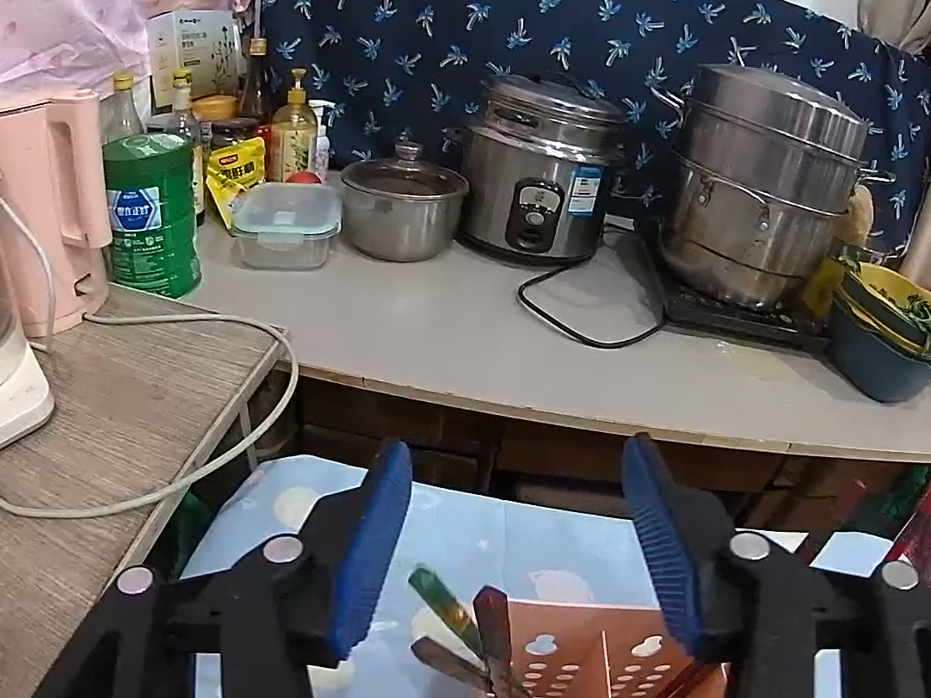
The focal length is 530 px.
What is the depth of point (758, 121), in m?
0.60
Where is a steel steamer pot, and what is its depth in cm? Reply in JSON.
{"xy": [761, 188], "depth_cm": 62.2}
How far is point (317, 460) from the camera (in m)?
0.46
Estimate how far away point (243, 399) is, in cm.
41.8
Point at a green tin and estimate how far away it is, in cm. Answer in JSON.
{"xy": [151, 213], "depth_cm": 48.0}
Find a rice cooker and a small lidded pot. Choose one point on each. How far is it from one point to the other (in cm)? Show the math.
Rice cooker: pixel (538, 178), depth ≈ 72.6 cm
Small lidded pot: pixel (401, 204), depth ≈ 69.8 cm
Offset across the image ≈ 19.1 cm
Depth offset = 72.6 - 69.8 = 2.8 cm
Total distance = √(offset across the image² + depth offset²) = √(19.1² + 2.8²) = 19.3 cm
